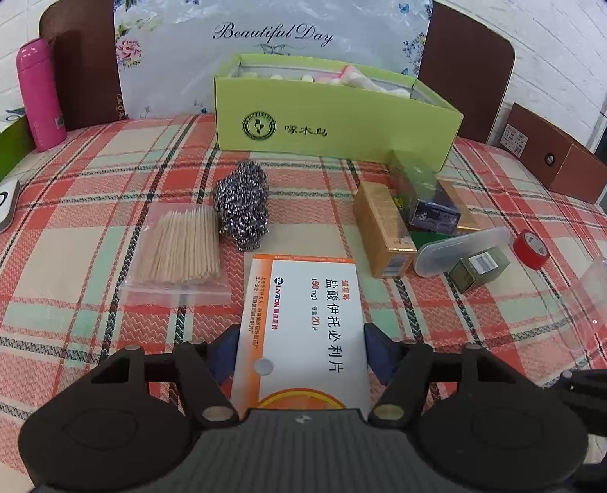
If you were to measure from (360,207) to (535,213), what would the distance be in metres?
0.317

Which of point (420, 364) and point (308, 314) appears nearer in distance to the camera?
point (420, 364)

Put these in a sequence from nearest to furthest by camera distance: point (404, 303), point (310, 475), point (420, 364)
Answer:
point (310, 475), point (420, 364), point (404, 303)

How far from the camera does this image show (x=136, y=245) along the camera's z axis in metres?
0.202

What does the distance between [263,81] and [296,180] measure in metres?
0.107

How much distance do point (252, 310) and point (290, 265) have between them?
0.121ft

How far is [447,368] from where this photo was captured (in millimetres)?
84

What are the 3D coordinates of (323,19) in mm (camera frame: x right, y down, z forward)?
(29, -330, 327)

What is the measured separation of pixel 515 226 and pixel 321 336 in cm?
31.6

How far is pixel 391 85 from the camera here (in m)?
0.390

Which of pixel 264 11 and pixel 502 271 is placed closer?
pixel 502 271

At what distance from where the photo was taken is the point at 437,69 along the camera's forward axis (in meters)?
0.391

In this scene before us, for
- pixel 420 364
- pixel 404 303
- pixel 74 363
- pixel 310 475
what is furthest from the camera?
pixel 404 303

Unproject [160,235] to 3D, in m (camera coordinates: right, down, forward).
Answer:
(-0.113, -0.009, 0.210)

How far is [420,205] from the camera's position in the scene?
198 millimetres

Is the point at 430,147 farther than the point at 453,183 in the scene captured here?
No

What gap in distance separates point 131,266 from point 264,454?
187 mm

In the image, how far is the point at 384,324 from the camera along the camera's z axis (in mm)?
181

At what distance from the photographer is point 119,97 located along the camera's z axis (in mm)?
354

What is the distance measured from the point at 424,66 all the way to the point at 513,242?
319 millimetres

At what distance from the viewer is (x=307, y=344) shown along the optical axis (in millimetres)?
134

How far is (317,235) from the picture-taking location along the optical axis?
23.3cm

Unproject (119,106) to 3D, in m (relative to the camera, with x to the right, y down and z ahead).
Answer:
(-0.299, -0.233, 0.366)
